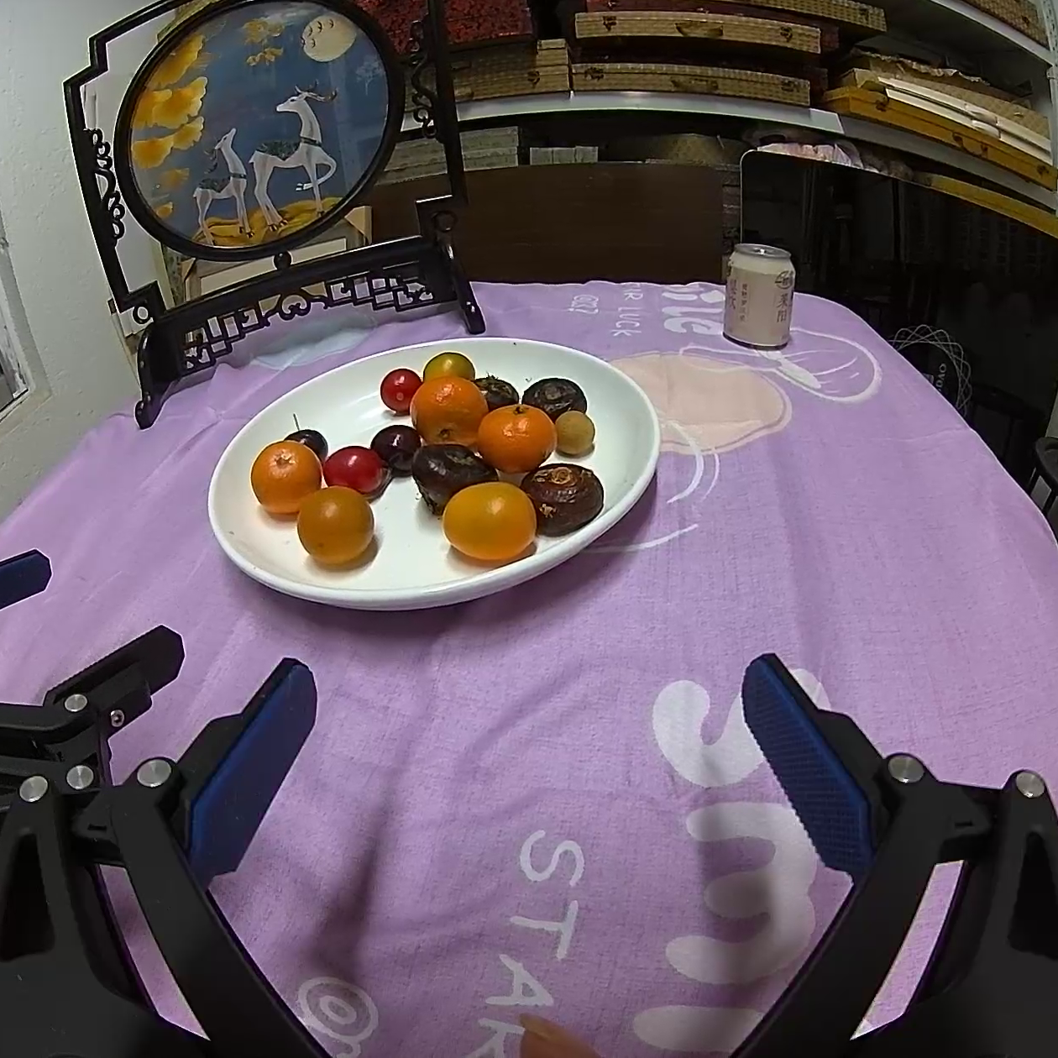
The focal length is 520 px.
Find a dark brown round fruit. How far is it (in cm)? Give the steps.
Location: (444, 468)
Edge pixels: (418, 488), (475, 453)
Size in the image = √((475 - 418)² + (488 - 453)²) = 67 px
Real size ≈ 3.3 cm
Distance = focal length · real size / size in the image = 520 · 3.3 / 67 = 25.6 cm
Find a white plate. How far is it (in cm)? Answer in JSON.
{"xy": [416, 570], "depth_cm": 23.2}
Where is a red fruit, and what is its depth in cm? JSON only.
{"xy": [355, 468], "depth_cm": 26.3}
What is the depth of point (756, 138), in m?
0.884
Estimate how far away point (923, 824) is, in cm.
4.9
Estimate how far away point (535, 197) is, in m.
0.991
